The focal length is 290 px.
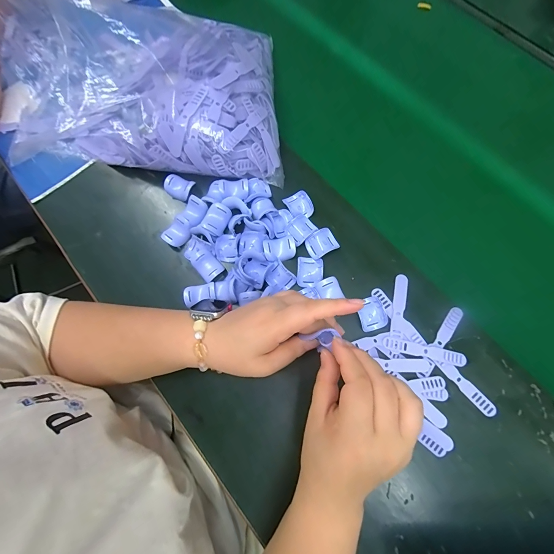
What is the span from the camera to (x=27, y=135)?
45.1 centimetres

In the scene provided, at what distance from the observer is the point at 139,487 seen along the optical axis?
0.766 ft

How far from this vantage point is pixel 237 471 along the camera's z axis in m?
0.316

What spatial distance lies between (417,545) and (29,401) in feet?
1.239

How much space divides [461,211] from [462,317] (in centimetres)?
56.7

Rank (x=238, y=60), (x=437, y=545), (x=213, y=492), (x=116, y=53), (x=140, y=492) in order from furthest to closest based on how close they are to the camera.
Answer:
(x=116, y=53) > (x=238, y=60) > (x=213, y=492) > (x=437, y=545) > (x=140, y=492)

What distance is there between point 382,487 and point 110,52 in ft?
2.274

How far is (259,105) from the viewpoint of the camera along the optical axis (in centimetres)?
39.6

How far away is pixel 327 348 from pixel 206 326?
119mm

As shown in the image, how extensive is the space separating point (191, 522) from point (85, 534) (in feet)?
0.265

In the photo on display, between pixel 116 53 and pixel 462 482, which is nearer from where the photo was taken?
pixel 462 482

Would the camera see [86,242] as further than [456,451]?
Yes

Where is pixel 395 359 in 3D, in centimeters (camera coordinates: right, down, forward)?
(13.3, 9.2, 33.0)

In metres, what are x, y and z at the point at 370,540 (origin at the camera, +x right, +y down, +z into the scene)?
(0.094, 0.267, 0.298)

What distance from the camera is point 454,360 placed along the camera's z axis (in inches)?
13.00

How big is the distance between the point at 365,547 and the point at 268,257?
12.70 inches

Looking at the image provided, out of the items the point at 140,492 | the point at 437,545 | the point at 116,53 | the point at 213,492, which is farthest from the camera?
the point at 116,53

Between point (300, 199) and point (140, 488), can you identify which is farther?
point (300, 199)

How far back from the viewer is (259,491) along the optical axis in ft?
1.008

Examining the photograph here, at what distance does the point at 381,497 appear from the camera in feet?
1.000

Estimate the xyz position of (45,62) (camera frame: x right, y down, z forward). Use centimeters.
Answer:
(-32.9, -30.5, 41.8)

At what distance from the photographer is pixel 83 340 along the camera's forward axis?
29.8 cm

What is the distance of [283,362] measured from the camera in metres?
0.277
